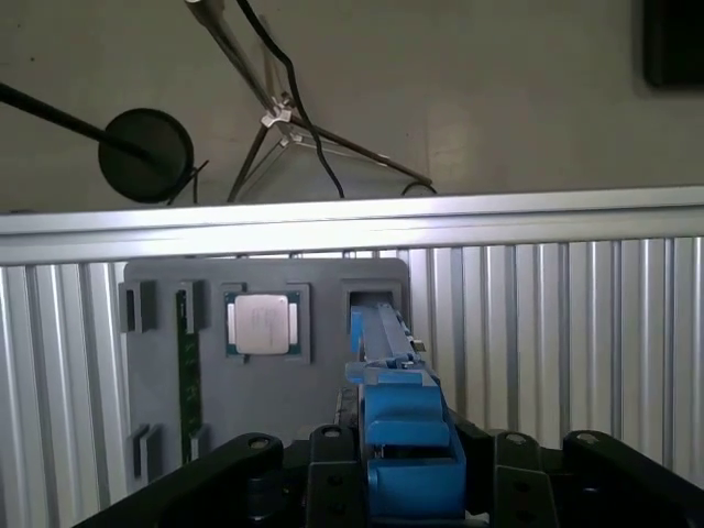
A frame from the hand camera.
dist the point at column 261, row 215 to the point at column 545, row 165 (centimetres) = 100.9
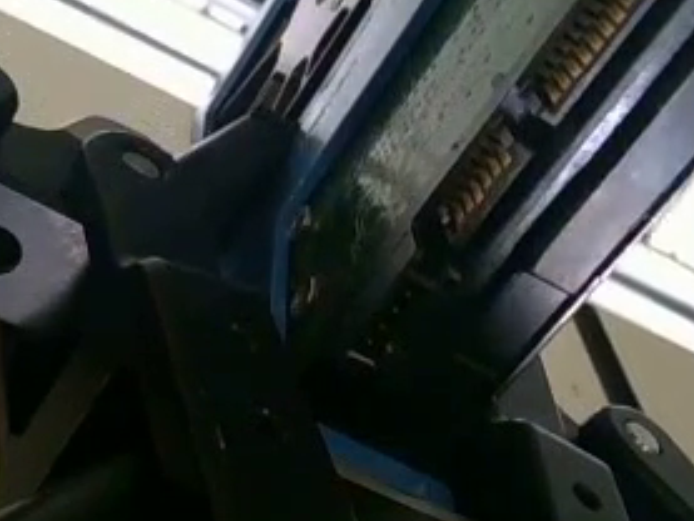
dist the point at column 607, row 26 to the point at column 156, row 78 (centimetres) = 32.6
